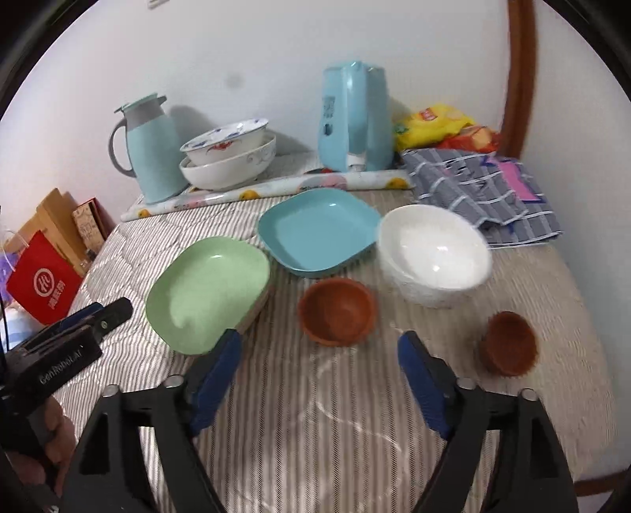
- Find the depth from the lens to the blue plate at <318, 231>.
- About 314 mm.
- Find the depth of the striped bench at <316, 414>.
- About 179 mm.
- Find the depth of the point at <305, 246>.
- About 301 mm.
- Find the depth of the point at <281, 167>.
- About 462 mm.
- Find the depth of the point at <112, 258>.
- About 340 mm.
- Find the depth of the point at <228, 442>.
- About 163 mm.
